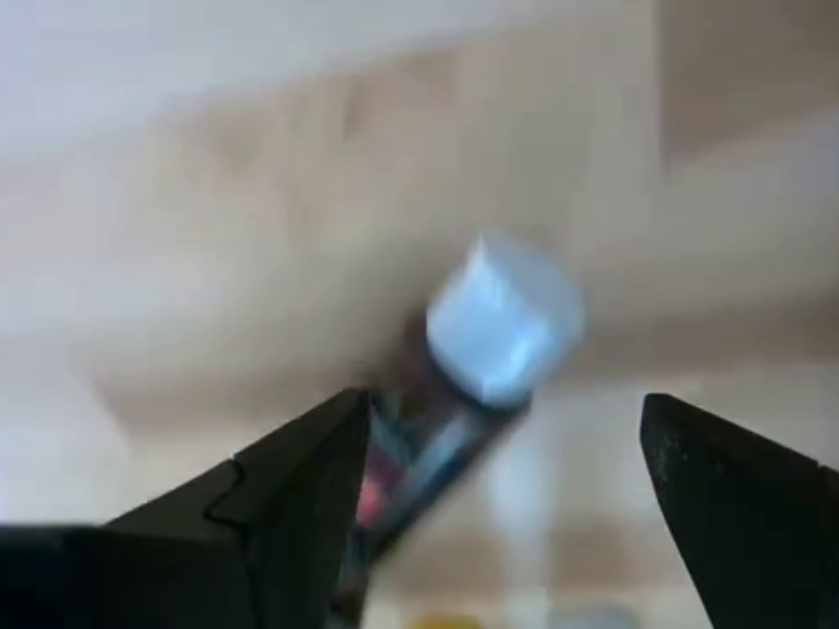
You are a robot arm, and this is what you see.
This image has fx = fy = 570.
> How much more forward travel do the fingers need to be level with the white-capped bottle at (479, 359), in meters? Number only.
0.008
